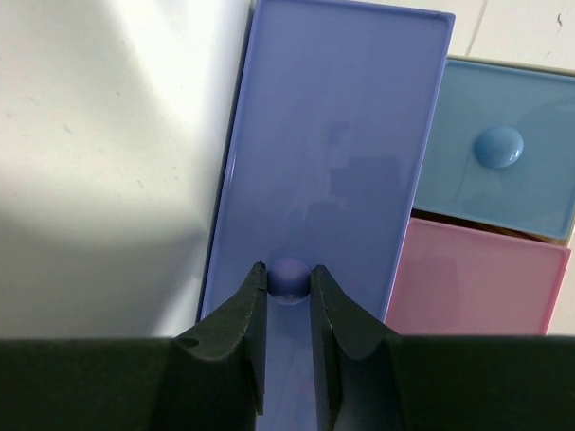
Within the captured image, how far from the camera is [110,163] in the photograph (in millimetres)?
86

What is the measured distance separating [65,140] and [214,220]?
3.62 inches

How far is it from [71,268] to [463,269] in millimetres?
165

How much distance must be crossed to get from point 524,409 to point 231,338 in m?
0.06

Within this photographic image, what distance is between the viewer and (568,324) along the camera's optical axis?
52.5 centimetres

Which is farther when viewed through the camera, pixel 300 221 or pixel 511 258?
pixel 511 258

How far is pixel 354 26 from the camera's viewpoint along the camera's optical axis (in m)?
0.14

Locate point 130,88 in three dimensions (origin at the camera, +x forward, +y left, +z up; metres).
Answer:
(0.087, 0.037, 0.030)

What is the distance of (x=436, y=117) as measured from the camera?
0.18m

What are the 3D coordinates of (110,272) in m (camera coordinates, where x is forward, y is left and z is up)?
(0.095, 0.045, -0.014)

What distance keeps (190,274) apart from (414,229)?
108 millimetres

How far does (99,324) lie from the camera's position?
9.5 centimetres

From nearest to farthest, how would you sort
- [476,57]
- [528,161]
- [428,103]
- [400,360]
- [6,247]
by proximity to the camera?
[400,360]
[6,247]
[428,103]
[528,161]
[476,57]

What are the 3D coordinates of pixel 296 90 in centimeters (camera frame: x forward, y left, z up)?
(14.6, -0.3, 4.9)

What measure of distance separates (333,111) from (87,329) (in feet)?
0.36

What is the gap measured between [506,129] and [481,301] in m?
0.08

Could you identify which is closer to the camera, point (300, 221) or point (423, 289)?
point (300, 221)

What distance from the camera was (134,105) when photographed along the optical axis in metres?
0.09

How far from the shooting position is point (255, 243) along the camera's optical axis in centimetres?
15.5

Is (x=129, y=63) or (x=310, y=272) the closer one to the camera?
(x=129, y=63)

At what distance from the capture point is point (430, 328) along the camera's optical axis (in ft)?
0.61

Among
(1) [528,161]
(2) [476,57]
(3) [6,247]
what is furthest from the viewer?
(2) [476,57]

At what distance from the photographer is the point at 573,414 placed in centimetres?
2.9
